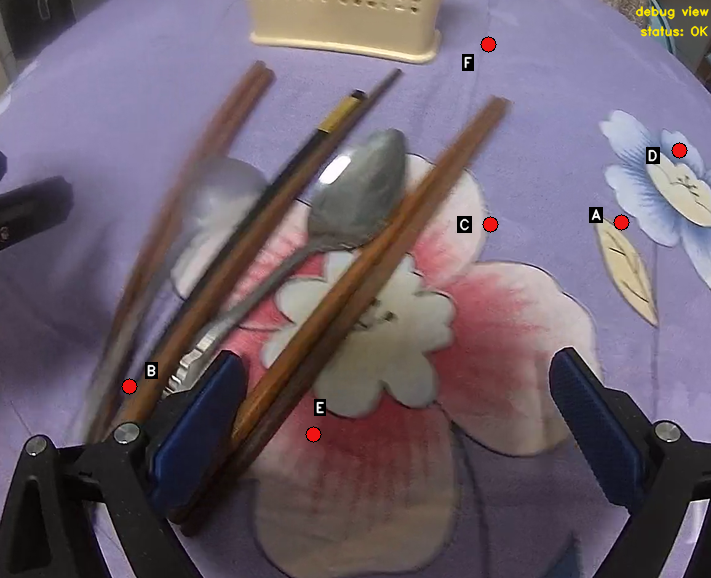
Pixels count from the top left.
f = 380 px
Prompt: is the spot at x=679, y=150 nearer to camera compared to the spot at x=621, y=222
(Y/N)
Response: N

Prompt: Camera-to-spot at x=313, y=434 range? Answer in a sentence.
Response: Relative to the camera, the spot at x=313, y=434 sits at a depth of 112 millimeters.

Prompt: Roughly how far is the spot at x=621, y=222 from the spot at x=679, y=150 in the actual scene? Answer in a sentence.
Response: The vector from the spot at x=621, y=222 to the spot at x=679, y=150 has a length of 119 millimeters.

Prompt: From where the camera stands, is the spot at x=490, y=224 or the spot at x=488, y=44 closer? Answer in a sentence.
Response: Comparing how far the spot at x=490, y=224 and the spot at x=488, y=44 are from the camera, the nearer is the spot at x=490, y=224.

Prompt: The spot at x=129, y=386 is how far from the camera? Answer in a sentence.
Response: The distance from the camera to the spot at x=129, y=386 is 115 millimeters.

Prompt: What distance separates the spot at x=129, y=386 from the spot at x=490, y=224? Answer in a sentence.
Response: As the crow flies, the spot at x=129, y=386 to the spot at x=490, y=224 is 155 millimeters.

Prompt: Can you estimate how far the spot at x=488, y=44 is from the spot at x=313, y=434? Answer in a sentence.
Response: Taking depth into account, the spot at x=313, y=434 and the spot at x=488, y=44 are 274 millimeters apart.

